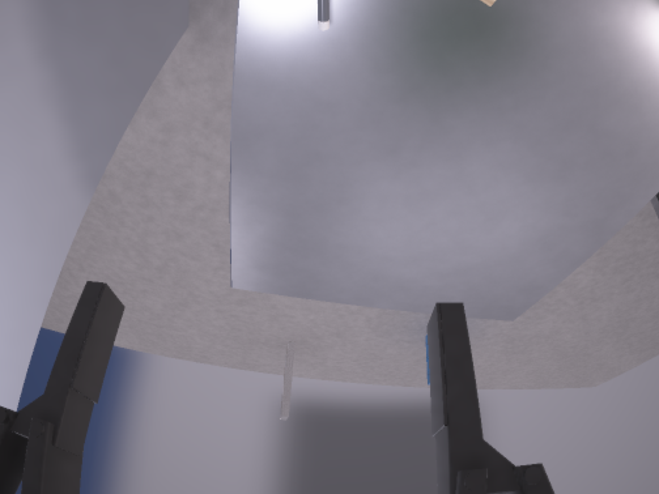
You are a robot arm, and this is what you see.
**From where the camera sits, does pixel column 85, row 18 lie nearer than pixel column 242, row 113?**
no

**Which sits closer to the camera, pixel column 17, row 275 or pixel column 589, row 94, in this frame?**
Pixel column 589, row 94, by the look of it.

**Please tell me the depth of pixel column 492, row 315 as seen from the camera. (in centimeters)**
Roughly 83.0 centimetres from the viewpoint.

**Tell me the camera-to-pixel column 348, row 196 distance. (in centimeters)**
Close to 54.4 centimetres.

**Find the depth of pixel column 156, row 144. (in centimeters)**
About 172.5 centimetres from the camera.

